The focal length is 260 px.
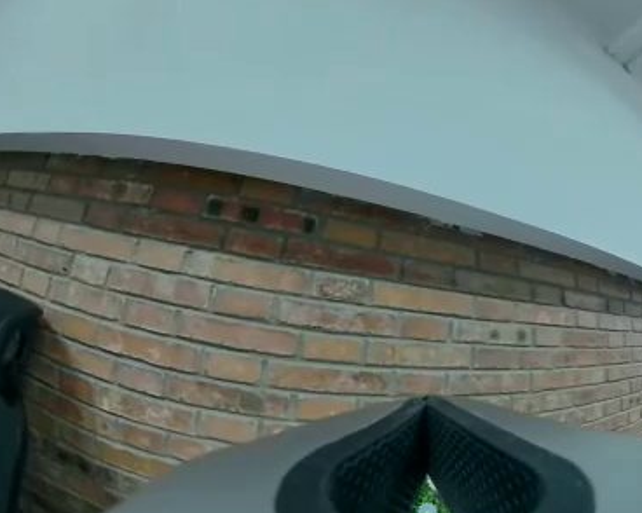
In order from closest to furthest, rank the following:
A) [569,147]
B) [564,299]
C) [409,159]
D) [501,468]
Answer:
[501,468] → [409,159] → [569,147] → [564,299]

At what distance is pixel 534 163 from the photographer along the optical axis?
439 millimetres

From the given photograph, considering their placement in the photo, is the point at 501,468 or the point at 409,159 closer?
the point at 501,468

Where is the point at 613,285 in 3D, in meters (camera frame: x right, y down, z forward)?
(0.952, 0.085, 0.518)

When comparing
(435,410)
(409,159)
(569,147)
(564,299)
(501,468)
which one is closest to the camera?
(501,468)

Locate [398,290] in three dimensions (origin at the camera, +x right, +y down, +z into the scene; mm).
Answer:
(154, 69, 516)

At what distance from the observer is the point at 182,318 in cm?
50.4

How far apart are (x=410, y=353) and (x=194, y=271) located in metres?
0.452

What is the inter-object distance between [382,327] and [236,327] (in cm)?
27.7

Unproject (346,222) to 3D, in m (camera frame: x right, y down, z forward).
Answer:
(0.050, -0.070, 0.549)

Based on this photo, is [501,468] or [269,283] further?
[269,283]

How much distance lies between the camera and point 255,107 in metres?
0.441

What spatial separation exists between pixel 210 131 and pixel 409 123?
34.0cm

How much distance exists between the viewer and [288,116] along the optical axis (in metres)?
0.437

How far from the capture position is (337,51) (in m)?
0.478

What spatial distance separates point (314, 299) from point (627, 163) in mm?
1105

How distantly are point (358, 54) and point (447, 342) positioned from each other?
24.97 inches

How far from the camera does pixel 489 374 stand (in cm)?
46.9

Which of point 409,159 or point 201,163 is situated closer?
point 409,159

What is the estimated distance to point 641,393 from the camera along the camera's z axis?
1.355 ft

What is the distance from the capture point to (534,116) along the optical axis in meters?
0.474

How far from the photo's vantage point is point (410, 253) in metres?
0.534

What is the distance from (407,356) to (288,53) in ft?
2.123
